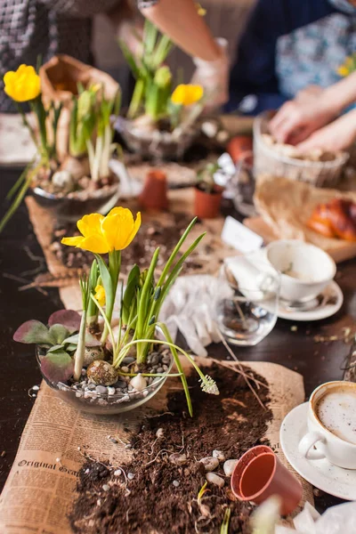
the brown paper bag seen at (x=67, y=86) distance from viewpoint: 173cm.
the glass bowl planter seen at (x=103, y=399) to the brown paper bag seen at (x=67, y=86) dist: 79cm.
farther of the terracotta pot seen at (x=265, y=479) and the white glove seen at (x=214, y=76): The white glove.
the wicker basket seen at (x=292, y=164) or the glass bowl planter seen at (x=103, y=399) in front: The glass bowl planter.
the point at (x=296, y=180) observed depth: 174cm.
